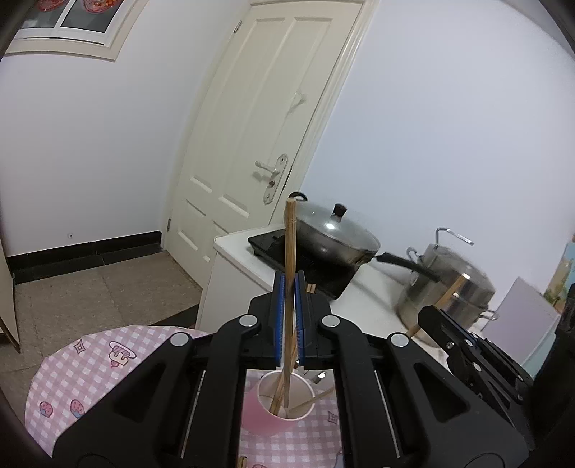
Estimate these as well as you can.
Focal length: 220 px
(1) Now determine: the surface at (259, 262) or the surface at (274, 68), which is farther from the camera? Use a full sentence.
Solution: Of the surface at (259, 262) and the surface at (274, 68), the one sitting further away is the surface at (274, 68).
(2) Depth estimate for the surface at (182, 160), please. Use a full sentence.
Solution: From where the picture was taken, the surface at (182, 160) is about 1.365 metres away.
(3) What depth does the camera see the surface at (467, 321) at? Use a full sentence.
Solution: The z-distance from the camera to the surface at (467, 321) is 0.400 metres.
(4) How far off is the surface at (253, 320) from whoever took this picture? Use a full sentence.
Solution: From where the picture was taken, the surface at (253, 320) is about 0.079 metres away.
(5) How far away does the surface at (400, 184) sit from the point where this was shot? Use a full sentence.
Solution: Along the camera's viewing axis, the surface at (400, 184) is 0.772 metres out.
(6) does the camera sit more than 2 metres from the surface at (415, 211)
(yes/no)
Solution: No
